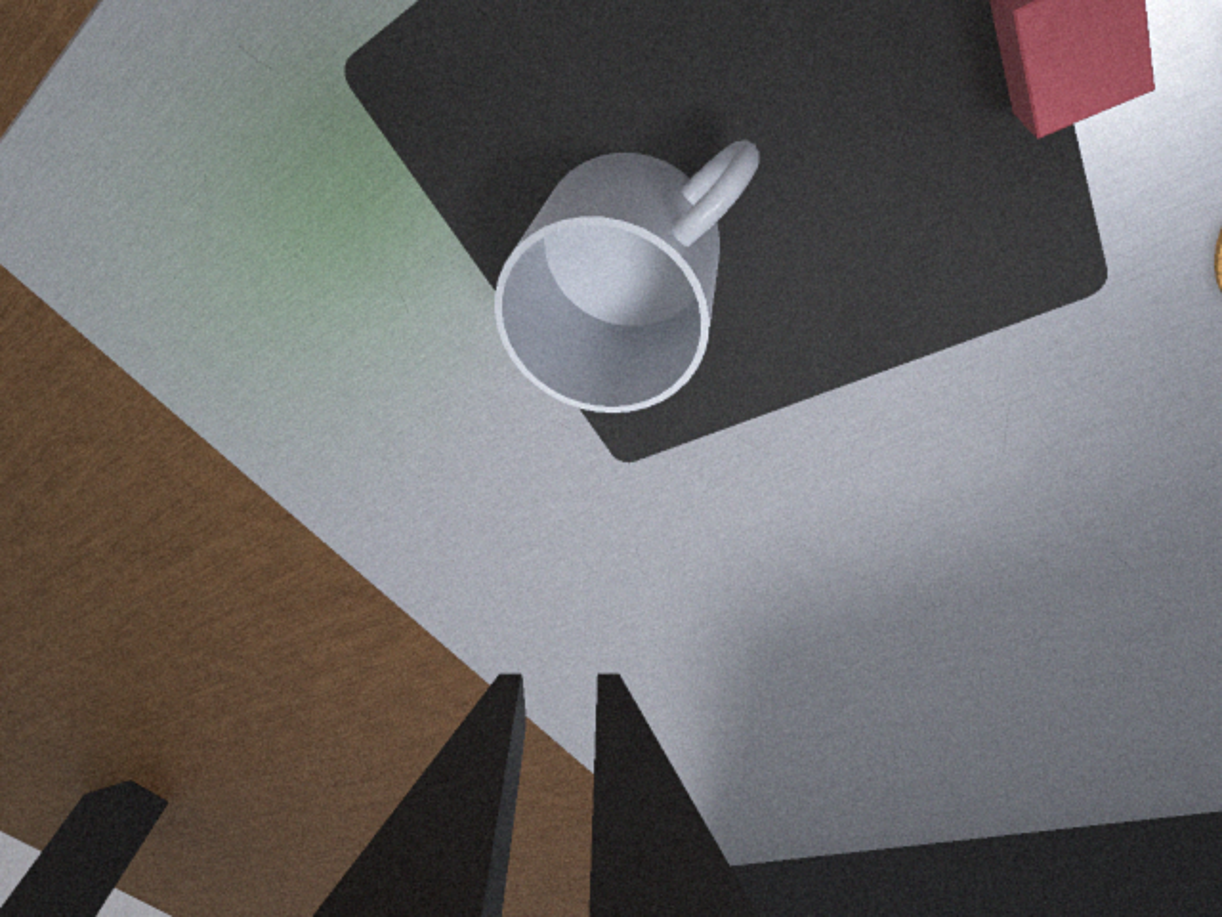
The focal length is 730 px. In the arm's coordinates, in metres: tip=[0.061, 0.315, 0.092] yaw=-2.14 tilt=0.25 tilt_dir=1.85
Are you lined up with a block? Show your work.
Block: at (1072, 58)
Where the gripper would land: (673, 251)
Error right in the image ≈ 0.126 m
Error up in the image ≈ 0.058 m
Image right, in the arm's axes = (cos(yaw), sin(yaw)) = (cos(-2.14), sin(-2.14)) = (-0.539, -0.842)
Image up, in the arm's axes = (-sin(yaw), cos(yaw)) = (0.842, -0.539)
Move = error right * image right + error up * image up = 0.126 * (-0.539, -0.842) + 0.058 * (0.842, -0.539) = (-0.019, -0.137) m
Goal = tip + move = (0.061, 0.315) + (-0.019, -0.137) = (0.042, 0.178) m
Distance to move = sqrt((-0.019)^2 + (-0.137)^2) = 0.138 m
Lined up (within 0.02 m)? 0.138 >= 0.02, so no
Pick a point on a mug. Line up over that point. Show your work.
Mug: at (615, 285)
Where the gripper would land: (673, 251)
Error right in the image ≈ -0.033 m
Error up in the image ≈ -0.050 m
Image right, in the arm's axes = (cos(yaw), sin(yaw)) = (cos(-2.14), sin(-2.14)) = (-0.539, -0.842)
Image up, in the arm's axes = (-sin(yaw), cos(yaw)) = (0.842, -0.539)
Move = error right * image right + error up * image up = -0.033 * (-0.539, -0.842) + (-0.050) * (0.842, -0.539) = (-0.024, 0.055) m
Goal = tip + move = (0.061, 0.315) + (-0.024, 0.055) = (0.037, 0.370) m
Distance to move = sqrt((-0.024)^2 + 0.055^2) = 0.060 m
Lined up before moving (within 0.02 m)? 0.060 >= 0.02, so no
